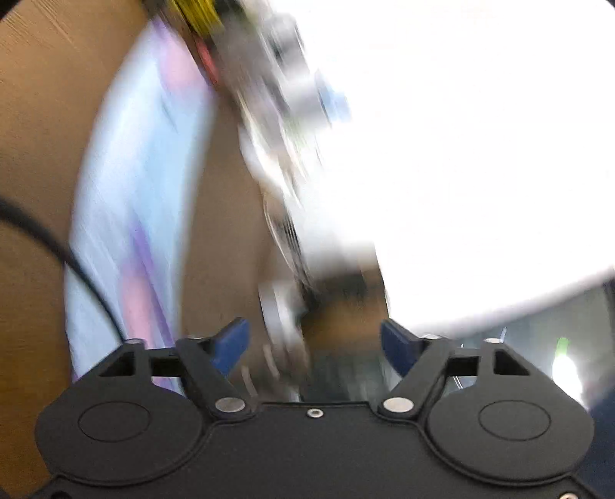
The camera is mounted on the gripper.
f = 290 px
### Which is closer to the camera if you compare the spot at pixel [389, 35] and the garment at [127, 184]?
The garment at [127, 184] sits closer.

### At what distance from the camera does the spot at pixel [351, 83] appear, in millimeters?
I'd say 614 millimeters.

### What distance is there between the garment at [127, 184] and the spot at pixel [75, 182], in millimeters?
Roughly 58 millimeters.

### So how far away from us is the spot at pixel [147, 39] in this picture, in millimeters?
The spot at pixel [147, 39] sits about 248 millimeters away.

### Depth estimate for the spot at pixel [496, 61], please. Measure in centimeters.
Somewhere near 51.8 centimeters.

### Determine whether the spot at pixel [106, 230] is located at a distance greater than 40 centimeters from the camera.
no

